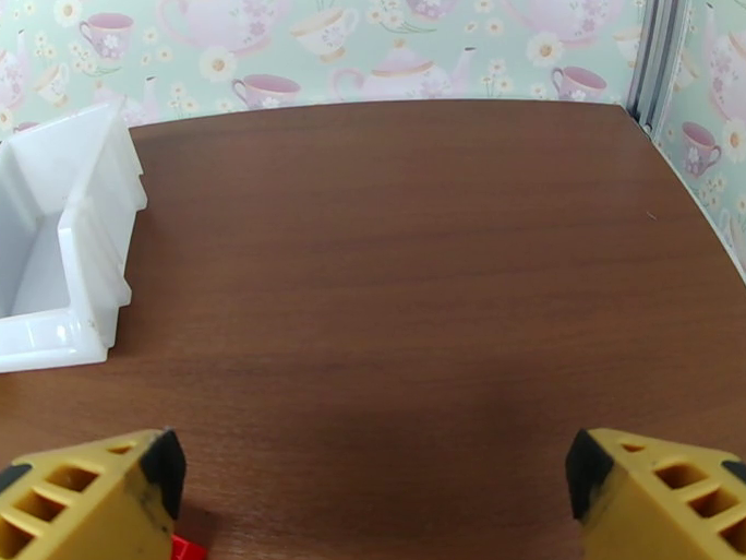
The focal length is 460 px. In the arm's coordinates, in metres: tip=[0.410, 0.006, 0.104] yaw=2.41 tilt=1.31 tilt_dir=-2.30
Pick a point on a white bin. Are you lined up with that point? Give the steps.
White bin: at (55, 198)
Where the gripper would land if it went straight down: (392, 535)
Offset right in the picture ≈ -0.267 m
Offset up in the picture ≈ 0.202 m
Picture right, in the arm's axes = (cos(yaw), sin(yaw)) = (cos(2.41), sin(2.41)) = (-0.744, 0.668)
Picture up, in the arm's axes = (-sin(yaw), cos(yaw)) = (-0.668, -0.744)
Move = offset right × picture right + offset up × picture up = -0.267 × (-0.744, 0.668) + 0.202 × (-0.668, -0.744) = (0.064, -0.329) m
Goal = tip + move = (0.410, 0.006) + (0.064, -0.329) = (0.474, -0.323) m
Length of the move = √(0.064² + (-0.329)²) = 0.335 m
Lined up (within 0.02 m)? 0.335 ≥ 0.02, so no
